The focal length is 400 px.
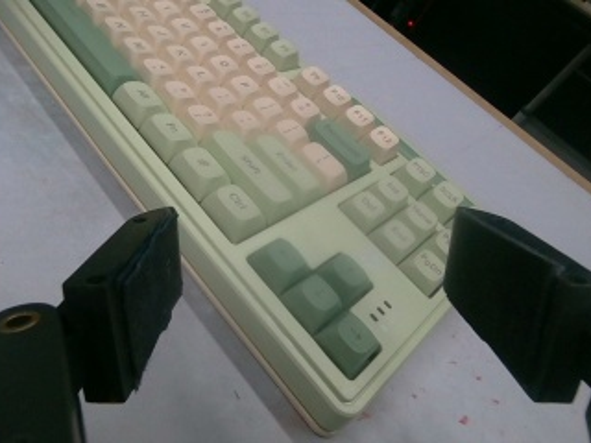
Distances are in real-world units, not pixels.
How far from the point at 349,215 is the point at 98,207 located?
0.359 feet

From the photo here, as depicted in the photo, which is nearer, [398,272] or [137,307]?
[137,307]

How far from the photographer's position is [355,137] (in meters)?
0.225

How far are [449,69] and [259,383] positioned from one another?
190.6 cm

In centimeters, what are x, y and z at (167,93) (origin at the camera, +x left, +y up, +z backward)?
(6.0, 6.0, -18.6)

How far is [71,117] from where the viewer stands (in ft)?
0.612

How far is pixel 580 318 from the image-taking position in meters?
0.070

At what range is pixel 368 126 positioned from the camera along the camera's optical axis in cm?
22.5

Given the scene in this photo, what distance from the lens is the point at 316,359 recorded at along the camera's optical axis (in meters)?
0.137

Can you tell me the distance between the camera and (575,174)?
449mm

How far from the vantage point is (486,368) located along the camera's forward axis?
19.7 cm

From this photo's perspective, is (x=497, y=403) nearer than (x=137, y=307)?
No

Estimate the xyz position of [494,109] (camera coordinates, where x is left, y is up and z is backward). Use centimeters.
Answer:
(-23.9, 13.5, -49.1)

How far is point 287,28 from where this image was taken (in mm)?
364

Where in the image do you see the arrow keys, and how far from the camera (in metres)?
(316, 298), 0.144 metres

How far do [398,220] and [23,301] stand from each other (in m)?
0.153

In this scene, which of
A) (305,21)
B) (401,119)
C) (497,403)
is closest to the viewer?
(497,403)

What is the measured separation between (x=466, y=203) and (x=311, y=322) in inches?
4.87
